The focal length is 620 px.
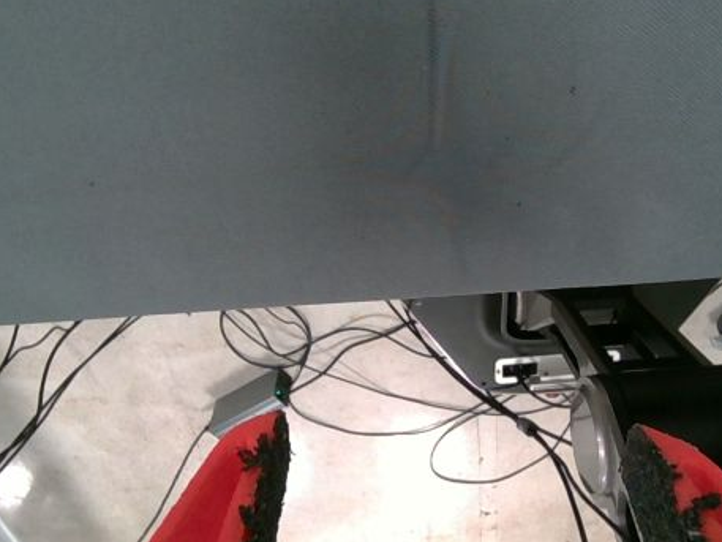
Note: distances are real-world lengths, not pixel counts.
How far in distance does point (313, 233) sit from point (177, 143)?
5.8 cm

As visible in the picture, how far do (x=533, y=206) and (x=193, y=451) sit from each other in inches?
62.60

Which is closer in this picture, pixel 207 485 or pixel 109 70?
pixel 207 485

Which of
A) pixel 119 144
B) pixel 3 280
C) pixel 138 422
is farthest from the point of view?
pixel 138 422

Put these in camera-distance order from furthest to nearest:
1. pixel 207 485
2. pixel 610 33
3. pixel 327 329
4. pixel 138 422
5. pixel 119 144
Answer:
pixel 138 422
pixel 327 329
pixel 119 144
pixel 610 33
pixel 207 485

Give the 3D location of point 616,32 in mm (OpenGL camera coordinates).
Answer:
(83, 77, -196)

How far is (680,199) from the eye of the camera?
22.9 centimetres

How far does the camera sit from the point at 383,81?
0.679 ft

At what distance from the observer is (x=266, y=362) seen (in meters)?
1.472

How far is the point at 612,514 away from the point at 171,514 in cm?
53.1

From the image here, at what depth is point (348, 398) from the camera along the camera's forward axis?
1.536m

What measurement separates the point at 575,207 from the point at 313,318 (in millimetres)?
1181

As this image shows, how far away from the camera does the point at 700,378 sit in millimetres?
534

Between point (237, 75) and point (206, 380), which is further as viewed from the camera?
point (206, 380)

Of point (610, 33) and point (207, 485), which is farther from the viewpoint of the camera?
point (610, 33)

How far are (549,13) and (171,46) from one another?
0.121 metres

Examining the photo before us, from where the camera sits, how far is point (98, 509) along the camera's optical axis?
180.7 cm

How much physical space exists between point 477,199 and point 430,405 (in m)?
1.370

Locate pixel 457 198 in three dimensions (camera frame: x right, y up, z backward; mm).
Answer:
(36, 27, -230)

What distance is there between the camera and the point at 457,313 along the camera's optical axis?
0.970 metres

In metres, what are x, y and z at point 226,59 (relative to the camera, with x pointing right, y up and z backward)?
(-0.043, 0.068, -0.204)

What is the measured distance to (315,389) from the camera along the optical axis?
59.80 inches

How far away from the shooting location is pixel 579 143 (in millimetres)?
217
